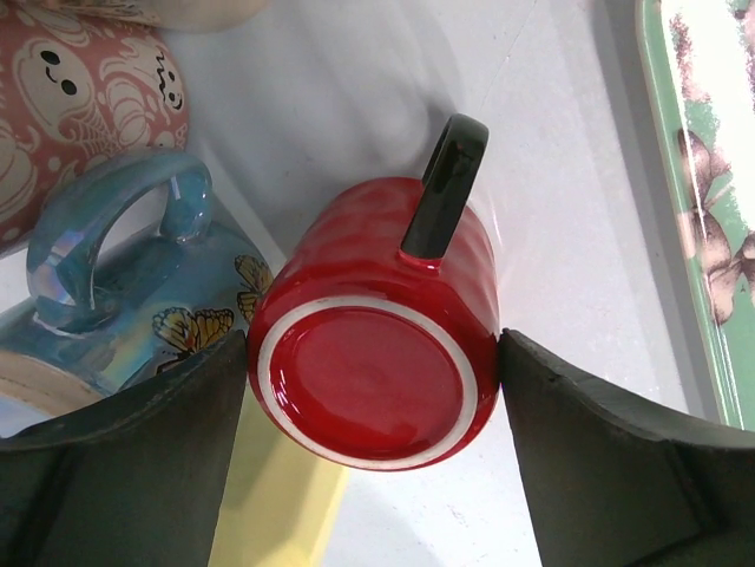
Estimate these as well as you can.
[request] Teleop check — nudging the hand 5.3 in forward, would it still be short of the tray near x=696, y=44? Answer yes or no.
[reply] No
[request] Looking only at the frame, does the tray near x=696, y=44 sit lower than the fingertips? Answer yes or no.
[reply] No
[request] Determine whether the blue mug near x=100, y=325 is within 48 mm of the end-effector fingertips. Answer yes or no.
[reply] No
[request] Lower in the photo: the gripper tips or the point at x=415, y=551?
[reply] The point at x=415, y=551
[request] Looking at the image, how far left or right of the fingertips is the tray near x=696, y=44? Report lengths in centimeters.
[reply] right by 11.0
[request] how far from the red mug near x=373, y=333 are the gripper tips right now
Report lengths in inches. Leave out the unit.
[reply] 0.7
